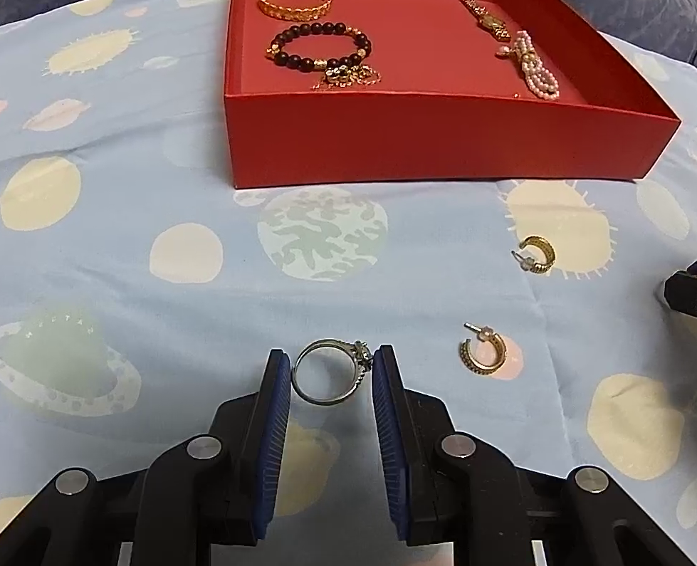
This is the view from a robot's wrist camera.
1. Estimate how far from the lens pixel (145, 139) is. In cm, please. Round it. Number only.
19
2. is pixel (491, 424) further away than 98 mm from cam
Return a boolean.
true
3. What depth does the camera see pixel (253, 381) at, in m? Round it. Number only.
0.14
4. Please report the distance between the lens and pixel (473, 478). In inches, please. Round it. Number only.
3
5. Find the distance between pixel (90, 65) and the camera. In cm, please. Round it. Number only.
22
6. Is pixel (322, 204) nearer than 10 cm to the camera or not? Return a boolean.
false
